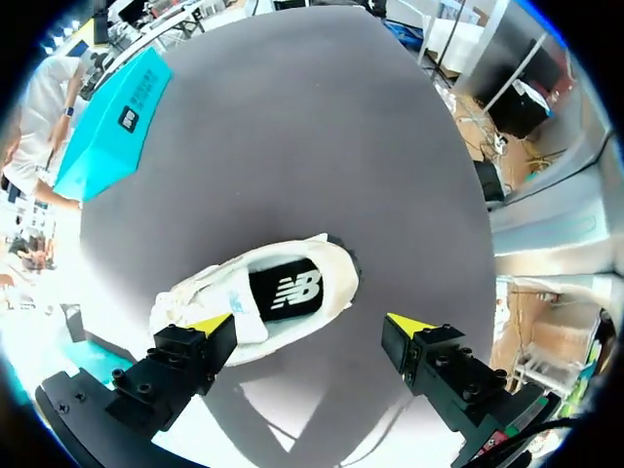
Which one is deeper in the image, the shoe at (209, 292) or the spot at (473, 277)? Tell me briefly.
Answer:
The spot at (473, 277) sits farther back.
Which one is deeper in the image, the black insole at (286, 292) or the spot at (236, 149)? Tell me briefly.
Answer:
The spot at (236, 149) sits farther back.
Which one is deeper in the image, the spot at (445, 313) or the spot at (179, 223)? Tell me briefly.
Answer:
The spot at (179, 223) sits farther back.
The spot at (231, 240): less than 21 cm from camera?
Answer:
nope
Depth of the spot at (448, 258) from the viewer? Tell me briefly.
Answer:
It's 24.1 cm away.
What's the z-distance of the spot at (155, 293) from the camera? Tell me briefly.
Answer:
Maybe 26.3 cm.
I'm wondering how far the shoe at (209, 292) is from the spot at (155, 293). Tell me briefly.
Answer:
Close to 19.8 cm.
